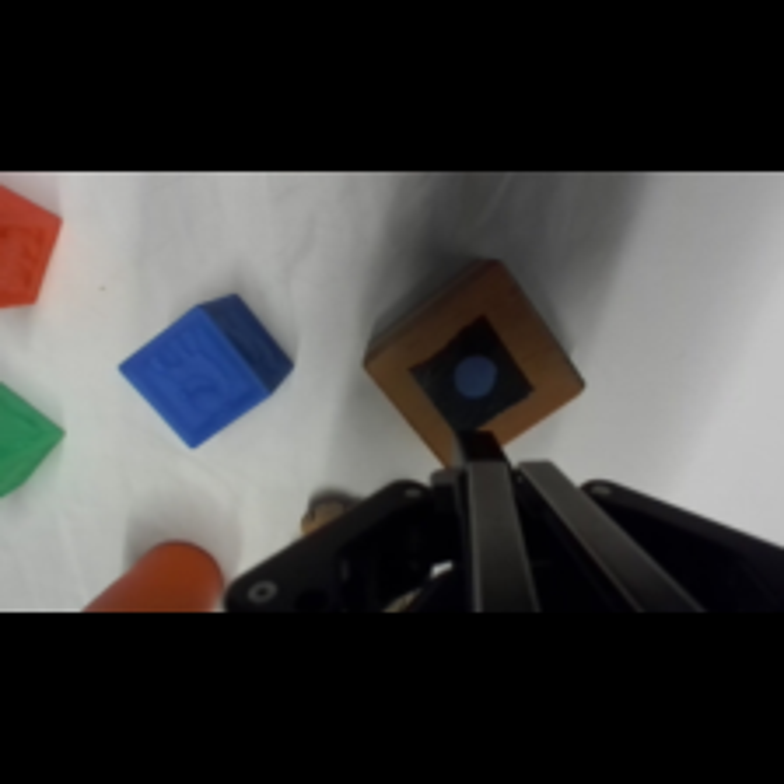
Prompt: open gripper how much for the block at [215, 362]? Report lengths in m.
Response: 0.068

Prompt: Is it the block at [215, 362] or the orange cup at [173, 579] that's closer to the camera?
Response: block

